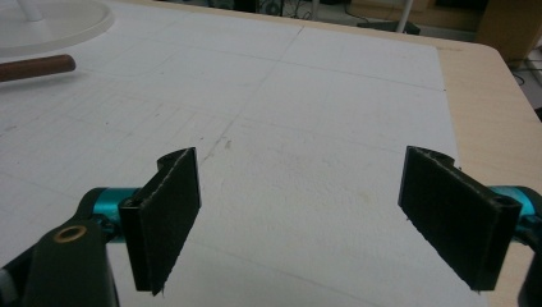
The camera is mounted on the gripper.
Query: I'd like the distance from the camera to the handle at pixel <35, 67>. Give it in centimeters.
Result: 28.8
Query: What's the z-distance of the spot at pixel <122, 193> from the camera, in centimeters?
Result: 8.0
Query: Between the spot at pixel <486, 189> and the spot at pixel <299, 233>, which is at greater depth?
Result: spot at pixel <299, 233>
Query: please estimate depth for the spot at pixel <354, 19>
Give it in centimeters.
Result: 229.7
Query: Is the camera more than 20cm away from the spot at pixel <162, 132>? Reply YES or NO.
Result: YES.
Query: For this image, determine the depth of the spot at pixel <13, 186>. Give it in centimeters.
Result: 20.2
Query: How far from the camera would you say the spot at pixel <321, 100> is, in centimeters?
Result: 28.9
